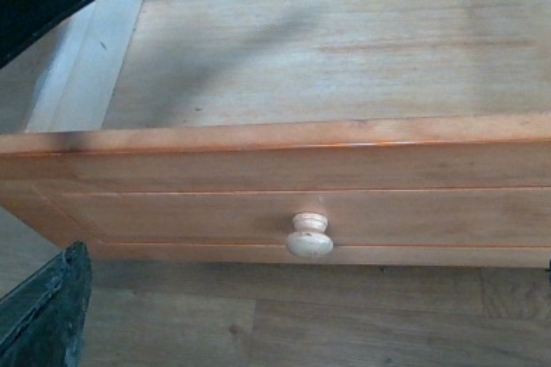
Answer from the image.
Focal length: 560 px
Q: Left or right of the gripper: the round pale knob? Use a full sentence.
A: Compared with the jaws, the round pale knob is off to the right.
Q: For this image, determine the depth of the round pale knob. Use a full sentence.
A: The range from the camera to the round pale knob is 28.2 cm.
